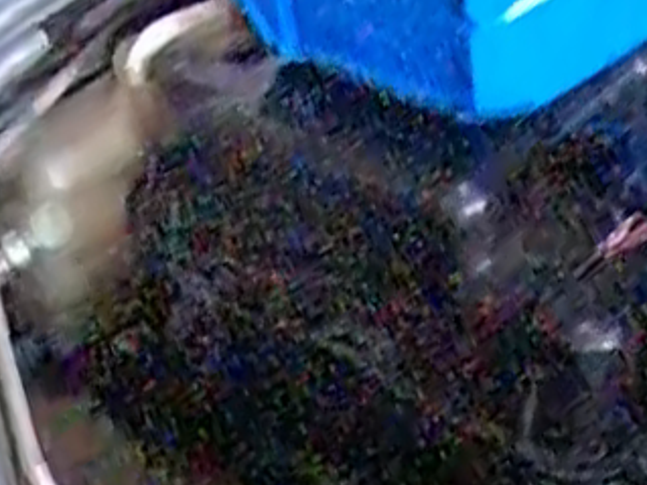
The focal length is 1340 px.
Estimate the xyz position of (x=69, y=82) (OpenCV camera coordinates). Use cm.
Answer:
(-12.5, -7.9, 65.5)

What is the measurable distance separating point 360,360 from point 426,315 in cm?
3.7

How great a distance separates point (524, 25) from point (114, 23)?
0.261m

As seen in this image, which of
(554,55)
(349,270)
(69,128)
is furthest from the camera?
(69,128)

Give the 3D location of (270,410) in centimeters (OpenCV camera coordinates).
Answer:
(-2.3, 7.1, 57.3)

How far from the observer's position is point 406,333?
536 mm

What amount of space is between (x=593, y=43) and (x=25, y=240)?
0.231 m

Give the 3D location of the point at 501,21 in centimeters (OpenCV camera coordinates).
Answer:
(6.1, -7.6, 46.2)

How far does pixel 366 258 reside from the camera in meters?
0.551

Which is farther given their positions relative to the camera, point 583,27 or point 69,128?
point 69,128

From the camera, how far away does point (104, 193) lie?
2.105ft

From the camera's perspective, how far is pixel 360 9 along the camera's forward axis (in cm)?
56.1

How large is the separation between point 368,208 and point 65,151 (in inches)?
6.34

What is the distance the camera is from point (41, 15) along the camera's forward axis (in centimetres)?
62.5

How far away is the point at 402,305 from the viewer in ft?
1.769

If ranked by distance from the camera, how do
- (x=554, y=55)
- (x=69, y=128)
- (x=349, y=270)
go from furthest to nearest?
1. (x=69, y=128)
2. (x=349, y=270)
3. (x=554, y=55)

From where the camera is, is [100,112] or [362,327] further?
[100,112]

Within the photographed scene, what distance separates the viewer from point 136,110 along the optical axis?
24.69 inches

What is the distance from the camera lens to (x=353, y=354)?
0.550 meters

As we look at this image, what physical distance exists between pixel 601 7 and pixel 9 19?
0.274 metres

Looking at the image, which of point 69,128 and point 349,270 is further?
point 69,128

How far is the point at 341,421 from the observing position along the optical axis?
550mm

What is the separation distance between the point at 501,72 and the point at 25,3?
0.258 meters
